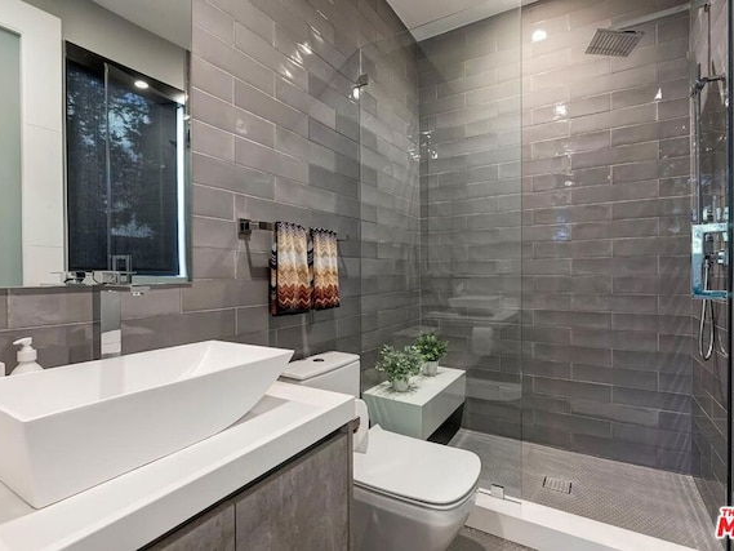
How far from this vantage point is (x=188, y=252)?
1.35 metres

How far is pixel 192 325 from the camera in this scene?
136 centimetres

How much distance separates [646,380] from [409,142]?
218cm

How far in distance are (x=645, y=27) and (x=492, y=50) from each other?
89 cm

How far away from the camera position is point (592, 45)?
2.41 m

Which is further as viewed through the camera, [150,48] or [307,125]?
[307,125]

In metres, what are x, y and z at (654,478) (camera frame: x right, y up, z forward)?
(1.68, -1.18, 2.21)

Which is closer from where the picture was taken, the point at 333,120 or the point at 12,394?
the point at 12,394

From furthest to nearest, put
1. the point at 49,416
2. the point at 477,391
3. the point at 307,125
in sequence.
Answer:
1. the point at 477,391
2. the point at 307,125
3. the point at 49,416

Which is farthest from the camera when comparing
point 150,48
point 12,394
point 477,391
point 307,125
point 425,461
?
point 477,391

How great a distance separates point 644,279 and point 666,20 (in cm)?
155

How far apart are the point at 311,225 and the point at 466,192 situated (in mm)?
1197

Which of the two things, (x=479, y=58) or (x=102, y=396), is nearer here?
(x=102, y=396)

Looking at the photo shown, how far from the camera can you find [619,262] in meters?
2.39

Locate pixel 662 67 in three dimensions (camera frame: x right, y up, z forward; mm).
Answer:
(1774, 1249, 2270)

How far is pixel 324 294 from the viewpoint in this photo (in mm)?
1902

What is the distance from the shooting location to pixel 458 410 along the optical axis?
247 cm

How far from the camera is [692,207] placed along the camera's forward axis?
7.13 ft

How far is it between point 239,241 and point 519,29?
226cm

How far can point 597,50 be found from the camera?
2405 millimetres

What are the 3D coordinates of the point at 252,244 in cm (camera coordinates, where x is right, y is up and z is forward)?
(-49, 13, 161)

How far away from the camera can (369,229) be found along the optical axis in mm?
2432

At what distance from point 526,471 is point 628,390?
83 cm
